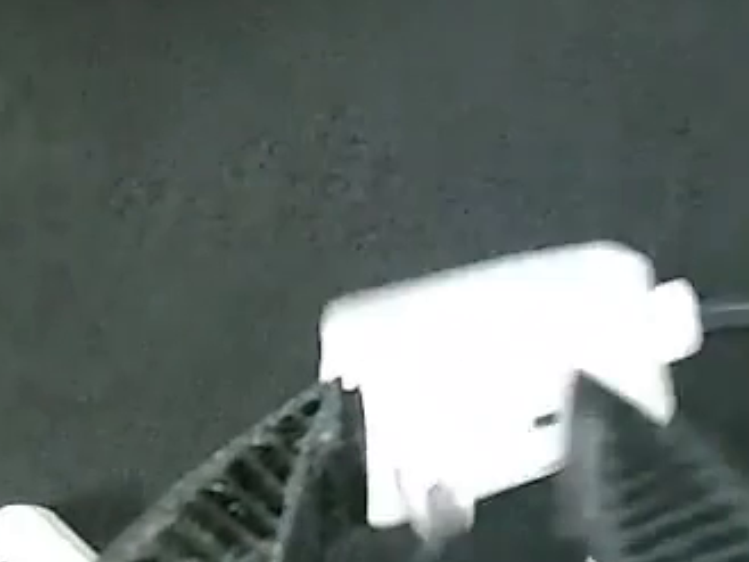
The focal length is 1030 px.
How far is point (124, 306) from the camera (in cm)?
19.6
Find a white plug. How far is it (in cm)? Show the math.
Pixel: (495, 340)
Opposite edges: (364, 422), (699, 317)
Size in the image = √((699 - 364)² + (422 - 317)²) = 351 px
Real size ≈ 4.7 cm
Distance = focal length × real size / size in the image = 1030 × 4.7 / 351 = 13.8 cm
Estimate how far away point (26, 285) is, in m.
0.196
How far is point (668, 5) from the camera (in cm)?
22.1
